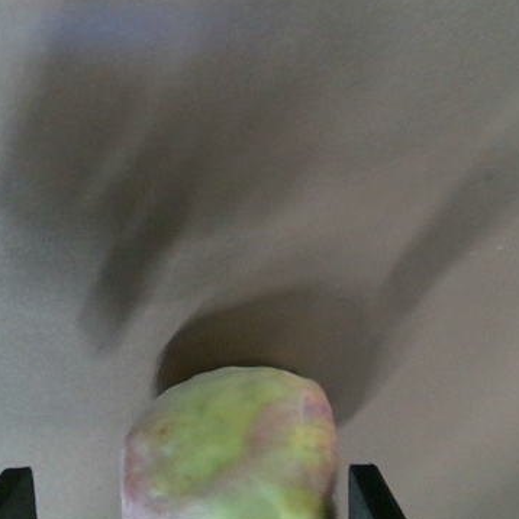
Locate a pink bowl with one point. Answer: Pink bowl not found
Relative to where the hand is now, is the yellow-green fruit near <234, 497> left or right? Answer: right
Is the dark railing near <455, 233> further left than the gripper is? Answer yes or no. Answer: No dark railing in this image
